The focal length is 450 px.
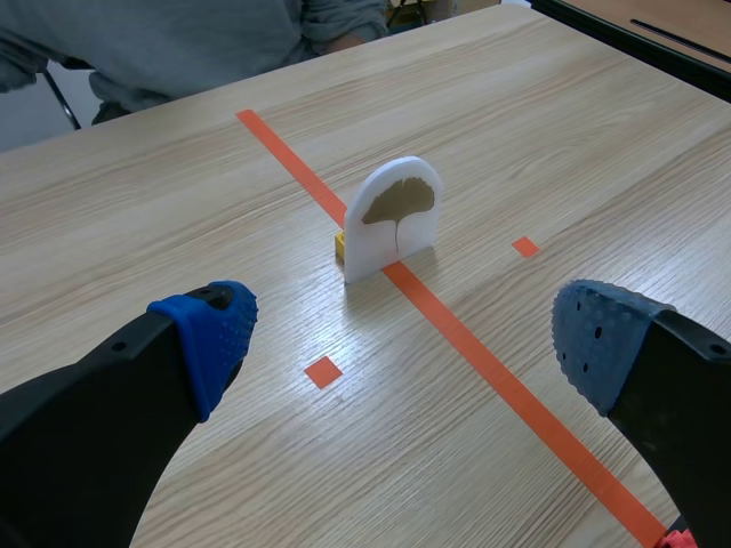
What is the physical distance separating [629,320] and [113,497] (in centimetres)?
10.0

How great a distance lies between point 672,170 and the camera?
0.489 metres

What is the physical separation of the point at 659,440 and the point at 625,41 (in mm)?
789

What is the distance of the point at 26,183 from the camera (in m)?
0.431

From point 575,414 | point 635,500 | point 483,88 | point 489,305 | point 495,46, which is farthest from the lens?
point 495,46

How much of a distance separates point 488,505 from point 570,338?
0.210 m

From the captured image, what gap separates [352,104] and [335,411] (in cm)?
37.9

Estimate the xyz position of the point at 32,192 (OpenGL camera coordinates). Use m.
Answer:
(-0.322, 0.087, -0.424)

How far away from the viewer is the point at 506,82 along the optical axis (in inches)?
23.05

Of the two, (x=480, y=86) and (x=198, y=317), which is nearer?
(x=198, y=317)

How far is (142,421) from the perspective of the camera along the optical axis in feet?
0.264

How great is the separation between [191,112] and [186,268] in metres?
0.235

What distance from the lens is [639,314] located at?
0.280ft

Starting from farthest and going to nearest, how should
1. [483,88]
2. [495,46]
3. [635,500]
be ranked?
1. [495,46]
2. [483,88]
3. [635,500]

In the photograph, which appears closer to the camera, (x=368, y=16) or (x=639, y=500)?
(x=639, y=500)

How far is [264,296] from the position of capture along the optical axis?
1.195 ft

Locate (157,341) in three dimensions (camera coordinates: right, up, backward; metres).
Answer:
(-0.039, -0.011, -0.083)

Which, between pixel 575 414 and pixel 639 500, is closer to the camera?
pixel 639 500

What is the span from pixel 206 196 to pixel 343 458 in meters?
0.280

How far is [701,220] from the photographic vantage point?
443mm

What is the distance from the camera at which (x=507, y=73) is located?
600 mm

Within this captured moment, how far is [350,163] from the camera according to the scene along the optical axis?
1.542 ft

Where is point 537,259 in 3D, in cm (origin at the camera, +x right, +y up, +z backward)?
(15.0, 2.1, -40.1)
